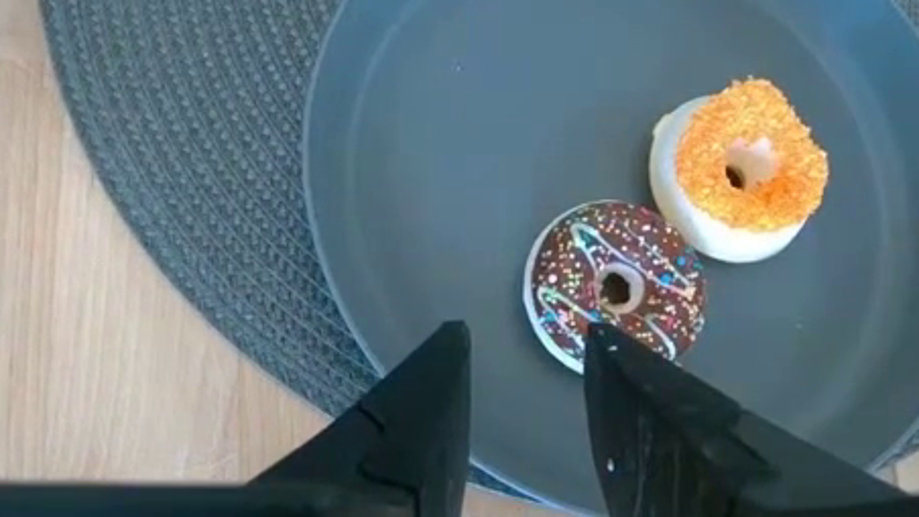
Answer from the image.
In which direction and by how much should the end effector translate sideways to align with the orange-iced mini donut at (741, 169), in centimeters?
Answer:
7.1cm to the right.
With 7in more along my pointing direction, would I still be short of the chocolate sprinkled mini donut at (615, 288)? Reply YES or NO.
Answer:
NO.
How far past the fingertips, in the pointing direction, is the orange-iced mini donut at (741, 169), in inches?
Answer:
3.7in.
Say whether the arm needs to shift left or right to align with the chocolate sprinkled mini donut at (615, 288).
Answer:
Right.
